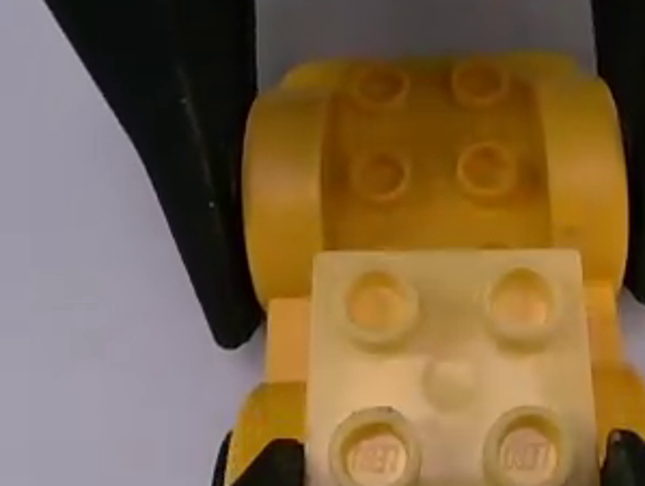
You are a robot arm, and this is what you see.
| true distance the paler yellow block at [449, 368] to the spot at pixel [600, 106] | 46 millimetres. |
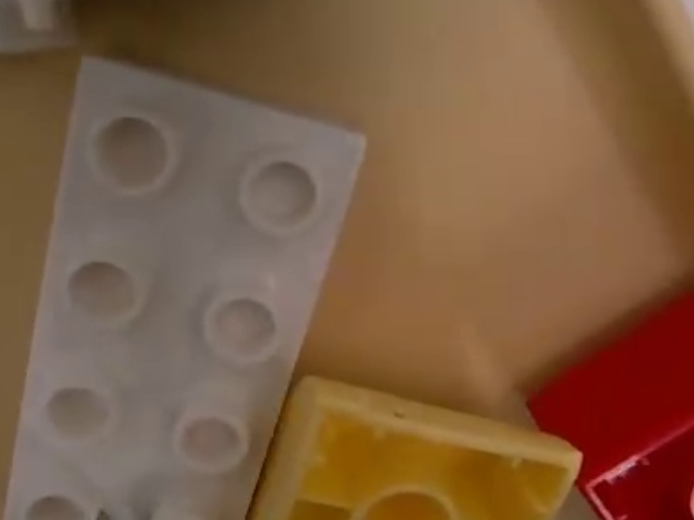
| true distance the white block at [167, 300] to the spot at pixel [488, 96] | 46 millimetres. |
